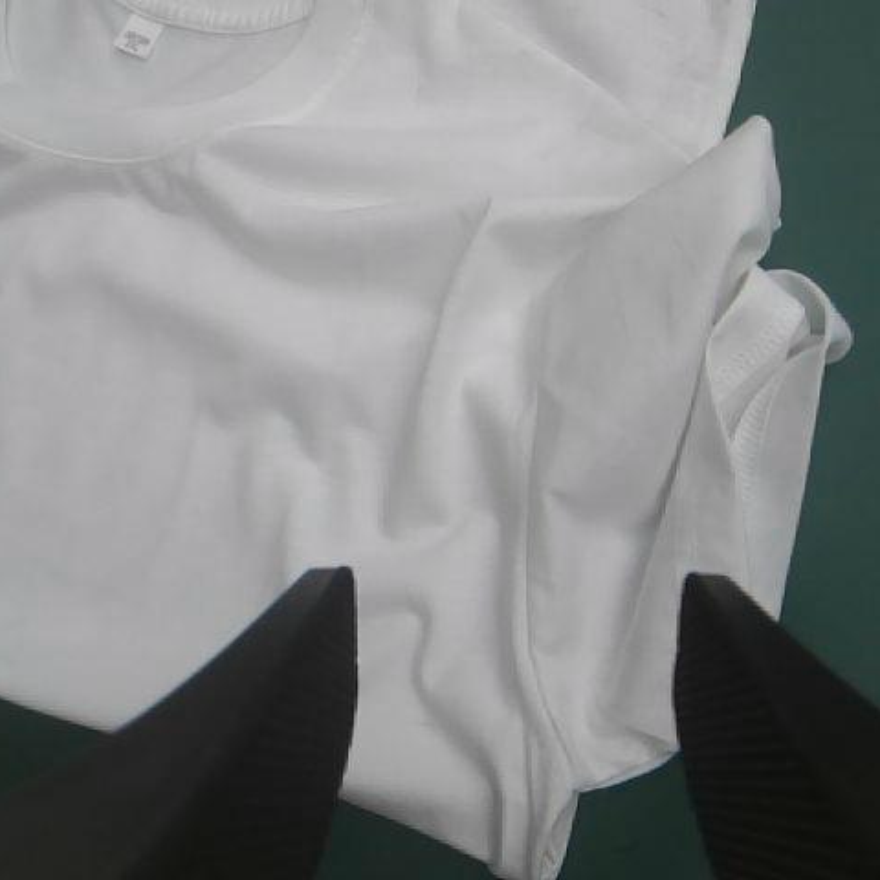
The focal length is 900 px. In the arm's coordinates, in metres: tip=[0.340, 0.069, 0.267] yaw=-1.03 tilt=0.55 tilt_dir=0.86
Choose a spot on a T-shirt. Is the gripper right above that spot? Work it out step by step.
T-shirt: at (387, 288)
Spot straight below the gripper: (611, 580)
Error right in the picture ≈ -0.083 m
Error up in the picture ≈ 0.105 m
Picture right, in the arm's axes = (cos(yaw), sin(yaw)) = (cos(-1.03), sin(-1.03)) = (0.515, -0.857)
Picture up, in the arm's axes = (-sin(yaw), cos(yaw)) = (0.857, 0.515)
Move = error right × picture right + error up × picture up = -0.083 × (0.515, -0.857) + 0.105 × (0.857, 0.515) = (0.047, 0.125) m
Goal = tip + move = (0.340, 0.069) + (0.047, 0.125) = (0.387, 0.194) m
Length of the move = √(0.047² + 0.125²) = 0.134 m
Lined up (within 0.02 m)? 0.134 ≥ 0.02, so no
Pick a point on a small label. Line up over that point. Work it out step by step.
Small label: at (138, 35)
Spot straight below the gripper: (611, 580)
Error right in the picture ≈ -0.189 m
Error up in the picture ≈ 0.212 m
Picture right, in the arm's axes = (cos(yaw), sin(yaw)) = (cos(-1.03), sin(-1.03)) = (0.515, -0.857)
Picture up, in the arm's axes = (-sin(yaw), cos(yaw)) = (0.857, 0.515)
Move = error right × picture right + error up × picture up = -0.189 × (0.515, -0.857) + 0.212 × (0.857, 0.515) = (0.084, 0.271) m
Goal = tip + move = (0.340, 0.069) + (0.084, 0.271) = (0.424, 0.340) m
Length of the move = √(0.084² + 0.271²) = 0.284 m
Lined up before the move (within 0.02 m)? 0.284 ≥ 0.02, so no
